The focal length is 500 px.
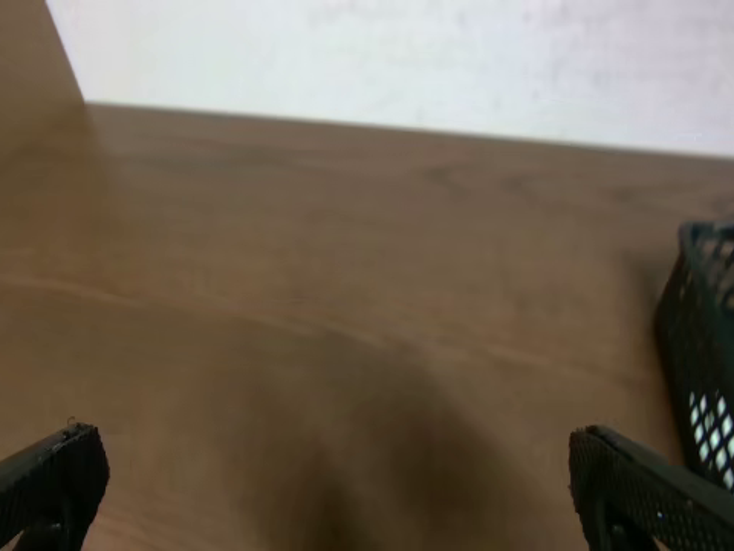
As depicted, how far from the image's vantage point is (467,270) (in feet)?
1.493

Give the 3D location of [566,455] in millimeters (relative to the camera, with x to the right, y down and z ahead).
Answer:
(130, 118, 334)

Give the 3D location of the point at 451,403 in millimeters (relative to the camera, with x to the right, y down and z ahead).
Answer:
(59, 91, 358)

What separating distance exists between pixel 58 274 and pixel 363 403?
307 mm

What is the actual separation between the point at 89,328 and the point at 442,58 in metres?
0.464

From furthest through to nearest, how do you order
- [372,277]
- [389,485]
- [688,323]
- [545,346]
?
[372,277]
[545,346]
[688,323]
[389,485]

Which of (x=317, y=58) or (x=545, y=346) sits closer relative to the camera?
(x=545, y=346)

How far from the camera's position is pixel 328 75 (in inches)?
23.95

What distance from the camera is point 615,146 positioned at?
611 mm

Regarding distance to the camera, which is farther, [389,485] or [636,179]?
[636,179]

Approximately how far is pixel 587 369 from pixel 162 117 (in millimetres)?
595

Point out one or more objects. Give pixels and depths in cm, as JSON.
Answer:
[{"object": "pale wall", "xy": [450, 69], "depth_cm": 58.1}]

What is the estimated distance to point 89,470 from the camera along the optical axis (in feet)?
0.292

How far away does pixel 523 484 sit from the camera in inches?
12.53

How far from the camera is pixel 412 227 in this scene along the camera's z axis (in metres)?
0.497

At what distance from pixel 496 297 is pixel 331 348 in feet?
0.488

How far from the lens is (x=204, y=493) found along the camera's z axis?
0.999 ft

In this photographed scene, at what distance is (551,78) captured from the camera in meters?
0.569
